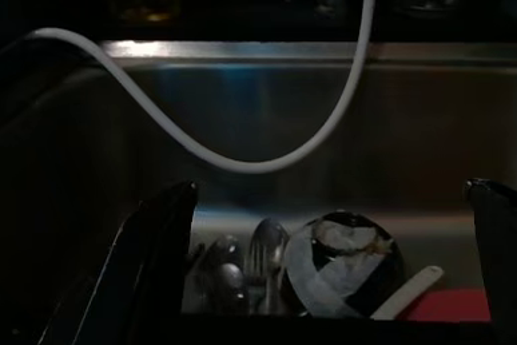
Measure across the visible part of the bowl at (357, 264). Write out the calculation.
Physical span ≈ 11.5 cm
Edges: (282, 264), (404, 264)
Span in the image = 404 - 282 = 122 px
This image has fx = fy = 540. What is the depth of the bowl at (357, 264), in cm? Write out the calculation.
Distance = focal length · physical span / span in the image = 540 · 11.5 / 122 = 50.9 cm
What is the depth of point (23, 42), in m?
0.481
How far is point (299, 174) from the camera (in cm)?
57.9
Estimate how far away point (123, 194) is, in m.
0.553
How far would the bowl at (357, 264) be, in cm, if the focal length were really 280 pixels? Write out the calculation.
Distance = focal length · physical span / span in the image = 280 · 11.5 / 122 = 26.4 cm
